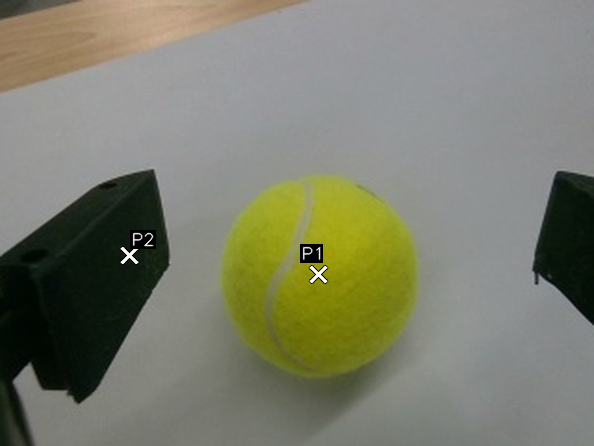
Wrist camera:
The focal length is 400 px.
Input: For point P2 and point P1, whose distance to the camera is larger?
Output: point P1
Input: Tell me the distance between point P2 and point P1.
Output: approx. 0.048 m
